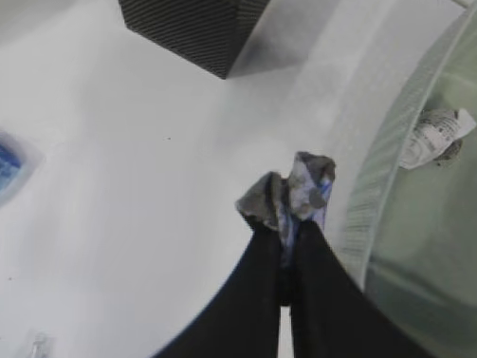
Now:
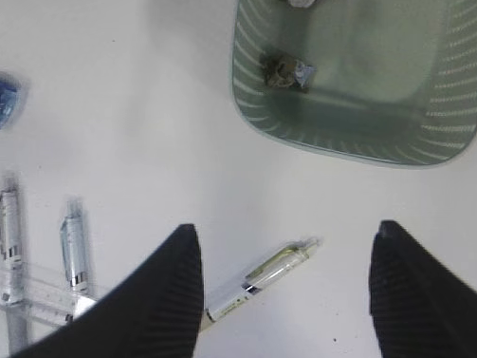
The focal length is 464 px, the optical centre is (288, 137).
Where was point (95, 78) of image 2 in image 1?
[131, 177]
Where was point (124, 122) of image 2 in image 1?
[152, 244]
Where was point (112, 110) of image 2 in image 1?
[140, 224]
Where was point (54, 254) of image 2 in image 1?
out of view
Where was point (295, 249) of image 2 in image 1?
out of view
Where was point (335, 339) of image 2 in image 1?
out of view
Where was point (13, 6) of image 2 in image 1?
[53, 55]
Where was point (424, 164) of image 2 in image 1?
out of view
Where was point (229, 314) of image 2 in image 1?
out of view
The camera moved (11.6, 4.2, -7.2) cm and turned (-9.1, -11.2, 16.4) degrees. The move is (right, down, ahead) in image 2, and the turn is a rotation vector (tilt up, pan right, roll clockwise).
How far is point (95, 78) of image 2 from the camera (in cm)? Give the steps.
In image 1: (131, 177)
Lens distortion: small
Corrected for the turn = (131, 177) rotated by (9.1, 11.2, -16.4) degrees = (233, 132)
Shift in x = 233 − 95 = 138 px
Pixels from centre = 233 − 288 = -55 px
Depth = (focal length × move right − pixels from centre × move ahead) / shift = (464 × 11.6 − (-55) × (-7.2)) / 138 = (5382.4 − 396) / 138 = 4986.4 / 138 = 36.1 cm
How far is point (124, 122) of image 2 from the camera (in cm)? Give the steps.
In image 1: (152, 244)
Lens distortion: small
Corrected for the turn = (152, 244) rotated by (9.1, 11.2, -16.4) degrees = (271, 186)
Shift in x = 271 − 124 = 147 px
Pixels from centre = 271 − 288 = -17 px
Depth = (focal length × move right − pixels from centre × move ahead) / shift = (464 × 11.6 − (-17) × (-7.2)) / 147 = (5382.4 − 122.4) / 147 = 5260 / 147 = 35.8 cm
